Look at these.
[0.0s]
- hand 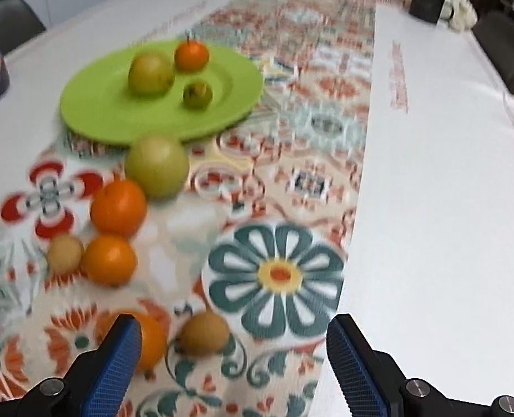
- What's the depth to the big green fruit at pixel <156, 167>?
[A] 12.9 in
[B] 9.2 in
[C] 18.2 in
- [B] 9.2 in
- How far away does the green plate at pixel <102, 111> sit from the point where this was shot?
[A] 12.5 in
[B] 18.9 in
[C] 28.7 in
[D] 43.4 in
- [A] 12.5 in
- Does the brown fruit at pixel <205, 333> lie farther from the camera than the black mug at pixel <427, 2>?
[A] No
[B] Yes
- [A] No
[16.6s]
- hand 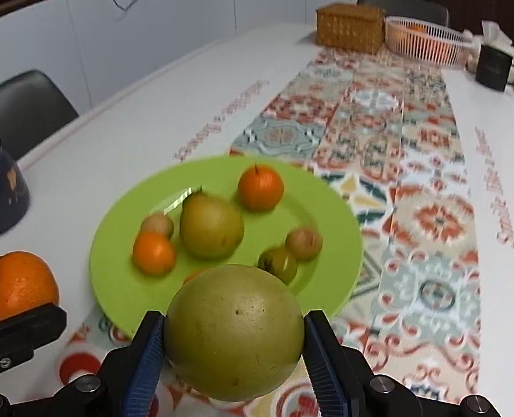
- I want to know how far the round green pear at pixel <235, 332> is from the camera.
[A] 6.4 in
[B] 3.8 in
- [B] 3.8 in
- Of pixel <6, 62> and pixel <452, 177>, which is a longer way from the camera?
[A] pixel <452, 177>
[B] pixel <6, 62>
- [B] pixel <6, 62>
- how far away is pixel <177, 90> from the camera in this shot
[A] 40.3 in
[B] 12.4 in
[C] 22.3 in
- [C] 22.3 in
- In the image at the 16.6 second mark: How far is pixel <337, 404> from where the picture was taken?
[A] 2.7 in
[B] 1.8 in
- [A] 2.7 in
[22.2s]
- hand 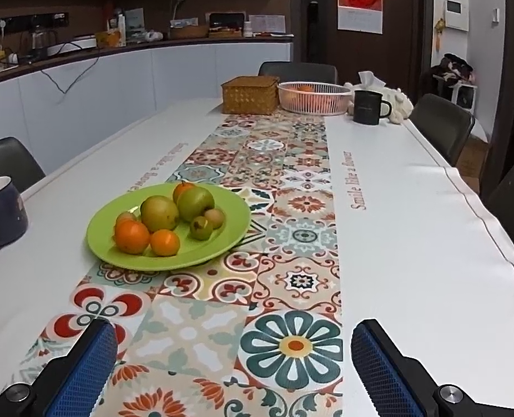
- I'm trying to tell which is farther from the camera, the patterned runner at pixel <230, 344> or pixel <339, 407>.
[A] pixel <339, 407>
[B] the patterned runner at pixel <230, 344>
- [B] the patterned runner at pixel <230, 344>
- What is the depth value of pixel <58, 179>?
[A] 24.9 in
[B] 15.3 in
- [A] 24.9 in
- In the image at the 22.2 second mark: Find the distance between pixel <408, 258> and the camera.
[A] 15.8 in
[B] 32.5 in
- [A] 15.8 in
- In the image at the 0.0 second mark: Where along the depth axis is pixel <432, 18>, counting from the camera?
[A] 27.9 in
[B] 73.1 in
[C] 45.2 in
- [A] 27.9 in
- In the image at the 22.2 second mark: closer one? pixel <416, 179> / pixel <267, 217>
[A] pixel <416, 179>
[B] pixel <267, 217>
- [B] pixel <267, 217>
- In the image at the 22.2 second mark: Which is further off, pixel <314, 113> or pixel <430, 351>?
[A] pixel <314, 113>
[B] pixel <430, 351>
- [A] pixel <314, 113>
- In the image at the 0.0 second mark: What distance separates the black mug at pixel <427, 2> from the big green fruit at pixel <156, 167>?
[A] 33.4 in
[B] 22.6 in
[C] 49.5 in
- [A] 33.4 in
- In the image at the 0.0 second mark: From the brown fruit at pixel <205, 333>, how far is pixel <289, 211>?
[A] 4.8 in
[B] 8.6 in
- [A] 4.8 in
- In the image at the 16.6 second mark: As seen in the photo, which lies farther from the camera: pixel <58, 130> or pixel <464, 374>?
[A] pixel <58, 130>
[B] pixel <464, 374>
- [A] pixel <58, 130>
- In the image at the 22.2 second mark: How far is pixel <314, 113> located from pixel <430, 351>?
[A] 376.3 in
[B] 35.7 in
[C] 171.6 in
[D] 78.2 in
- [B] 35.7 in
